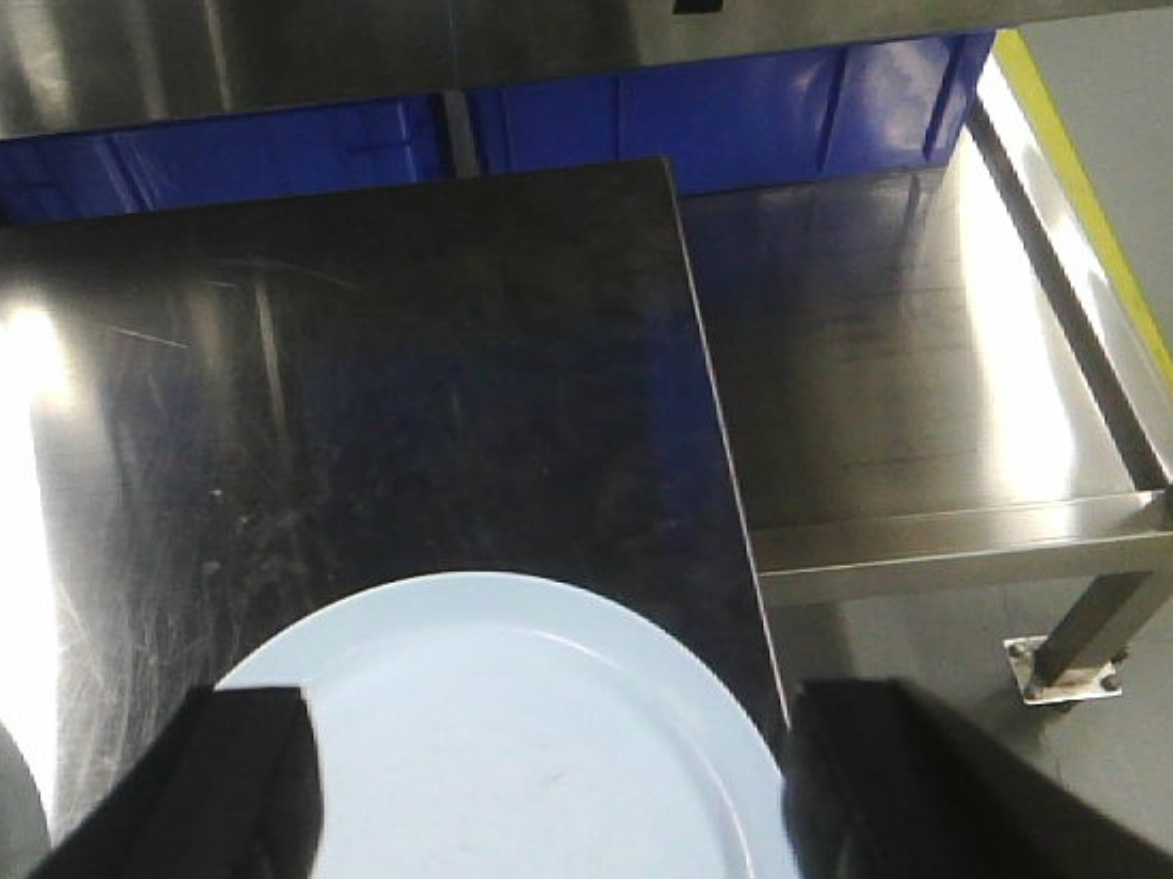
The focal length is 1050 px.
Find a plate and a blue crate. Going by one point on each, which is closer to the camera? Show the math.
Plate: at (555, 835), depth: about 29.7 cm
Blue crate: at (800, 116), depth: about 94.1 cm
Depths: 29.7 < 94.1
Closer: plate
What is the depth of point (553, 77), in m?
0.435
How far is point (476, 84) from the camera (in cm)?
43.4
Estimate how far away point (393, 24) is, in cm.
40.8
